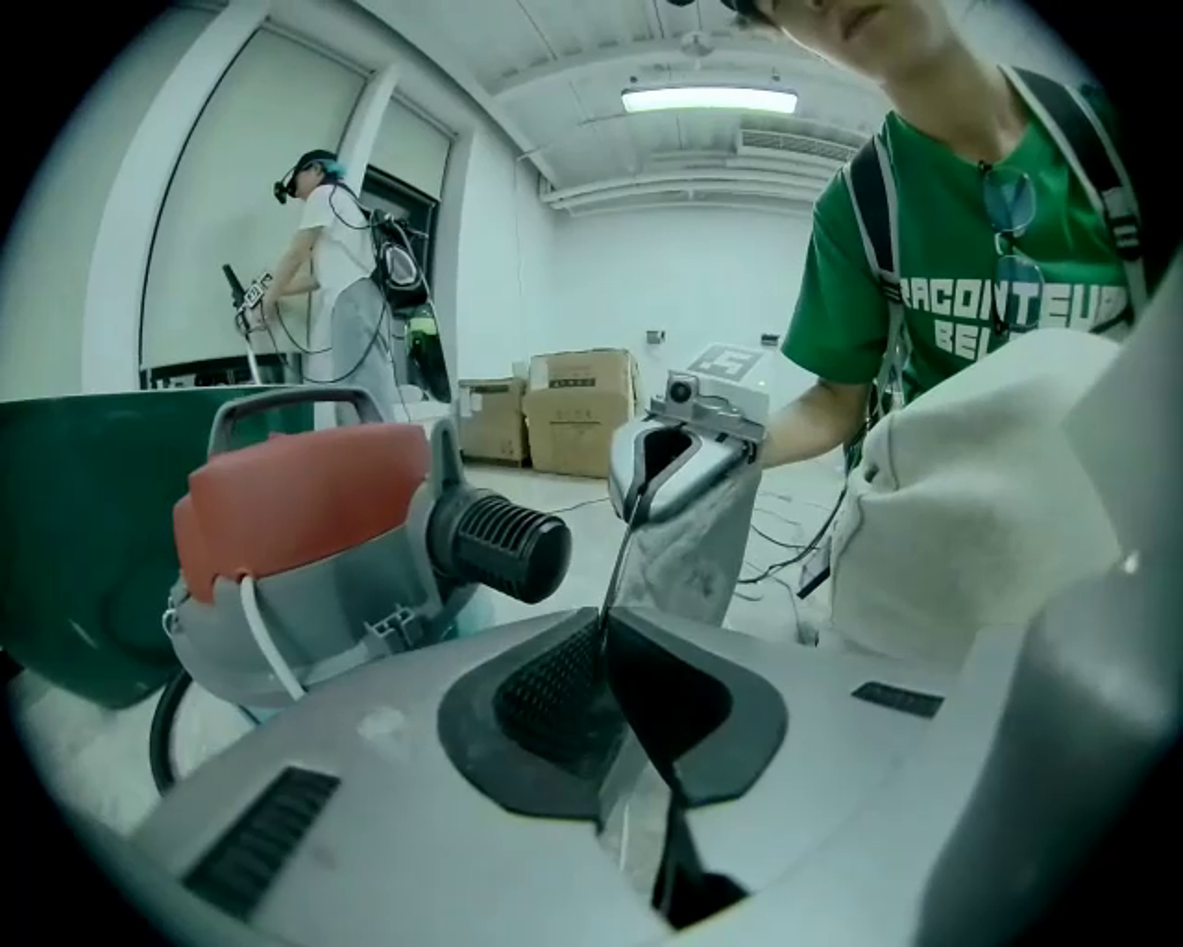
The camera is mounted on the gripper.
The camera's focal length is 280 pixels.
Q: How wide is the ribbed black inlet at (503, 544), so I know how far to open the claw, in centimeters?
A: 4.7 cm.
